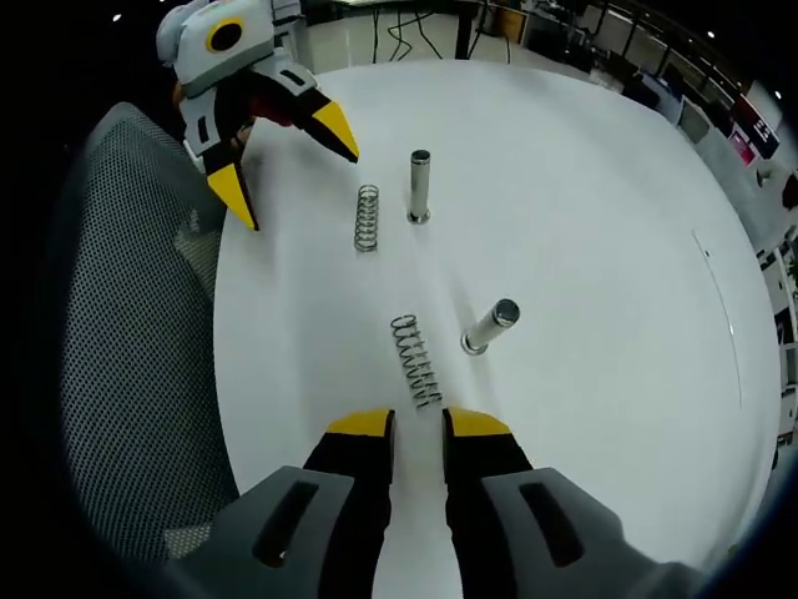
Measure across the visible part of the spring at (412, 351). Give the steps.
True span ≈ 5.4 cm
Opposite edges: (401, 316), (429, 402)
Apparent span = √((429 − 401)² + (402 − 316)²) = 90 px
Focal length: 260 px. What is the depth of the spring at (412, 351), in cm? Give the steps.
Distance = focal length × true span ÷ apparent span = 260 × 5.4 ÷ 90 = 15.6 cm
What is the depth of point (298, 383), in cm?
14.4
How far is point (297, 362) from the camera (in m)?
0.149
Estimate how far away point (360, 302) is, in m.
0.163
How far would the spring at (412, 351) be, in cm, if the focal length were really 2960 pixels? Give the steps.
Distance = focal length × true span ÷ apparent span = 2960 × 5.4 ÷ 90 = 177.6 cm
